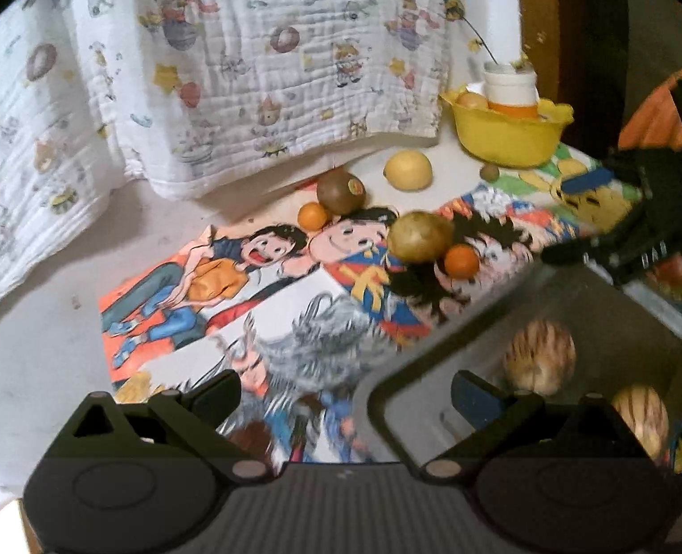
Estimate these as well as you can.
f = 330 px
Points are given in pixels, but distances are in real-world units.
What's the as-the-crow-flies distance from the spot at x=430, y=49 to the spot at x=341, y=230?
30.5 centimeters
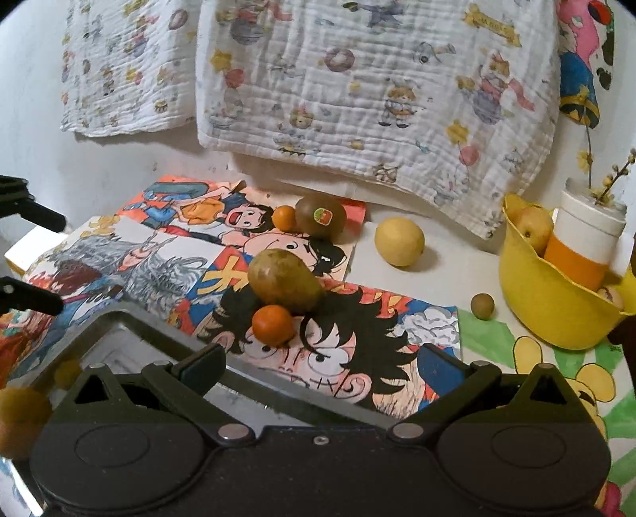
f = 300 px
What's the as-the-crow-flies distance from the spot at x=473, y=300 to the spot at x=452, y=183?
14.4 centimeters
